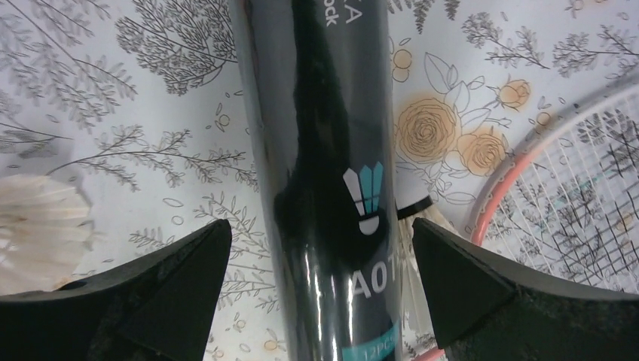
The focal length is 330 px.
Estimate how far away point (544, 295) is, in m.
0.061
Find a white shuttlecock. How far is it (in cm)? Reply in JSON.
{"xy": [45, 225], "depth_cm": 18.6}
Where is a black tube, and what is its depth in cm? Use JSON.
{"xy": [311, 43], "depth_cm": 11.3}
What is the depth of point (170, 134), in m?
0.181
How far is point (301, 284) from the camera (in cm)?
14.4
